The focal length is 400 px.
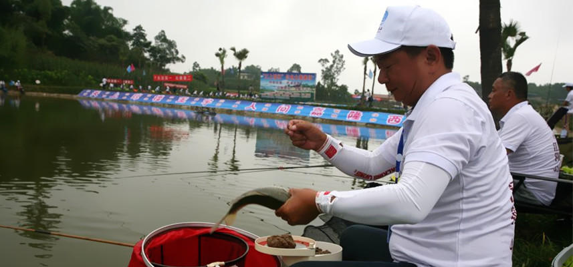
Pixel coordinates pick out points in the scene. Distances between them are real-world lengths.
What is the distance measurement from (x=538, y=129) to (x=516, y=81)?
0.48 m

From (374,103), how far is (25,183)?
44.1 metres

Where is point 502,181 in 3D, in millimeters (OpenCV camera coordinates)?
(823, 182, 1529)

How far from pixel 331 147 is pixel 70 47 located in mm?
70789

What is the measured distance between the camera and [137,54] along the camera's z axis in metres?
72.4

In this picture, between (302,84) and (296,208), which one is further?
(302,84)

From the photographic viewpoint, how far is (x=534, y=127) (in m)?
3.45

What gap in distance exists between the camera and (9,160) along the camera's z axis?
762 centimetres

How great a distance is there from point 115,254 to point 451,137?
363cm

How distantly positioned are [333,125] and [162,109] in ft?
44.0

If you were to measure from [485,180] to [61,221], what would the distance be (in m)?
4.68

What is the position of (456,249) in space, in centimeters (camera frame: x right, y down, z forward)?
(61, 42, 145)

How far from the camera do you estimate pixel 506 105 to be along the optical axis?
3.69 metres

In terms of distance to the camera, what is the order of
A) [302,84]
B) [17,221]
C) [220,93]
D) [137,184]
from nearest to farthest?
1. [17,221]
2. [137,184]
3. [302,84]
4. [220,93]

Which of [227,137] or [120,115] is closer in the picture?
[227,137]

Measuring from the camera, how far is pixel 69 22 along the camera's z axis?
66.5 m

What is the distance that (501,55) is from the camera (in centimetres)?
486

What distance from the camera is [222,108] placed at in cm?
3303

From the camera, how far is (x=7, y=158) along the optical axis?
7.78 m

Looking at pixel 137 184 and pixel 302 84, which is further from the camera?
pixel 302 84

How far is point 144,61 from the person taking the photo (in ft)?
246

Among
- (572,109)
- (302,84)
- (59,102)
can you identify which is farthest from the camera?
(302,84)

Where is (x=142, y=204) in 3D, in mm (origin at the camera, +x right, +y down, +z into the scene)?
(-1982, 977, 5504)
